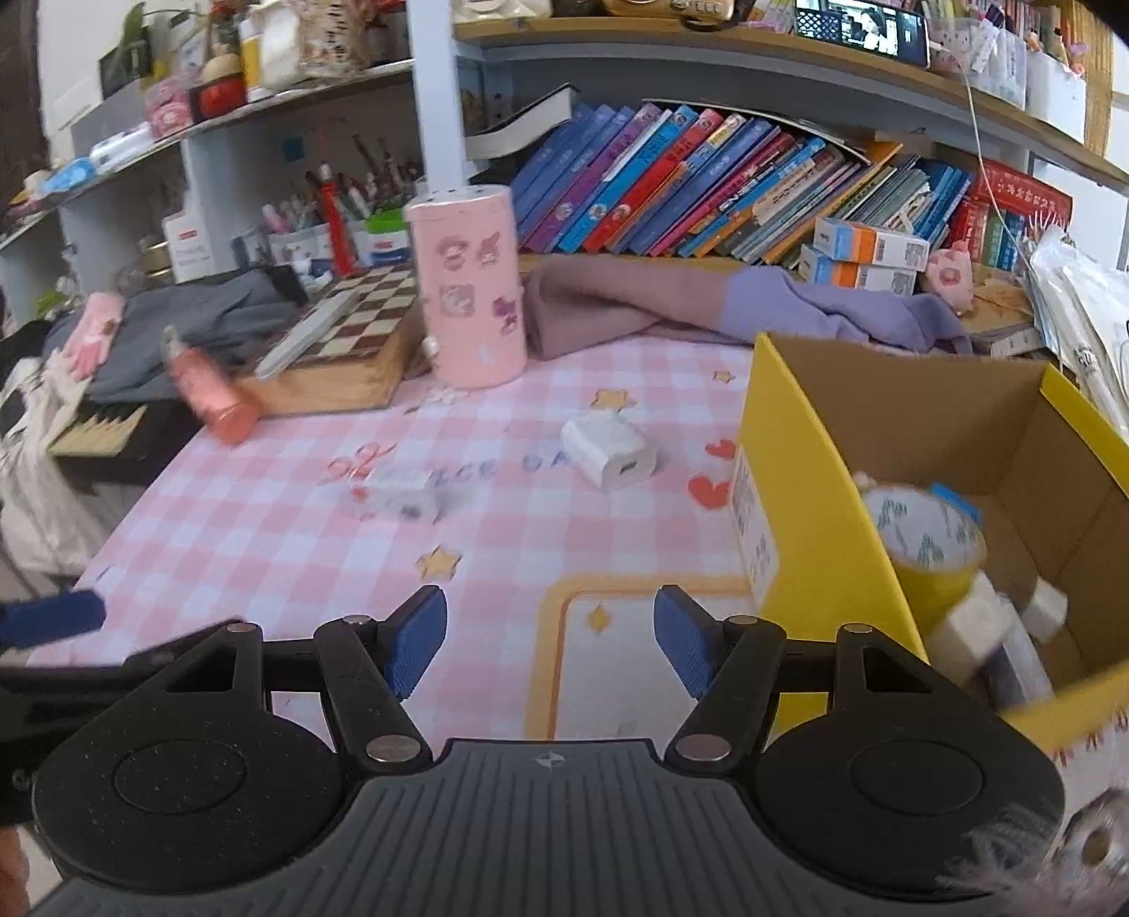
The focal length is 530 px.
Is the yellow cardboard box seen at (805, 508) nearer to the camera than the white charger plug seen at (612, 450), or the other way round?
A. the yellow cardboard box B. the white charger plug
A.

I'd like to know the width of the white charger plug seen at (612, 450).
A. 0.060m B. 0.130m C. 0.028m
A.

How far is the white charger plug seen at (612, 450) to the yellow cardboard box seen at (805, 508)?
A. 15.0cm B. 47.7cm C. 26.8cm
A.

